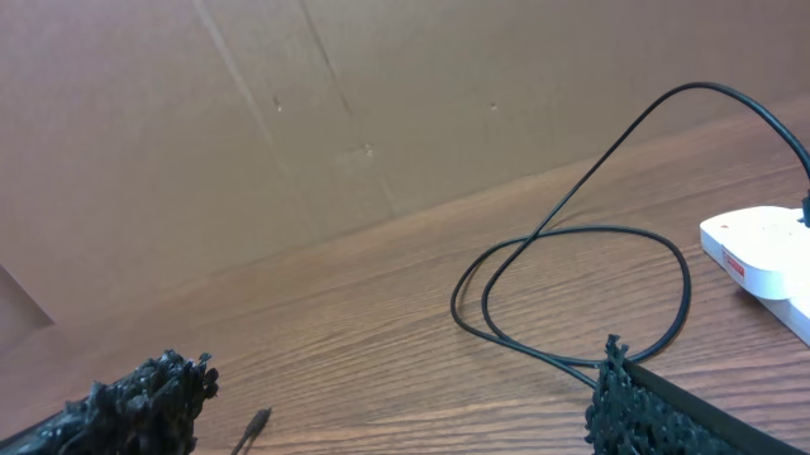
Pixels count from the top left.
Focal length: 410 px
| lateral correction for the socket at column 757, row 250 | right |
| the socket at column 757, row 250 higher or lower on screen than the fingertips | higher |
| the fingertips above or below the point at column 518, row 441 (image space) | above |
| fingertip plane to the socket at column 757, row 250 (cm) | 15.7 |
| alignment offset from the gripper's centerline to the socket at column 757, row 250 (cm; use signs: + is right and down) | (22.4, 5.0) |
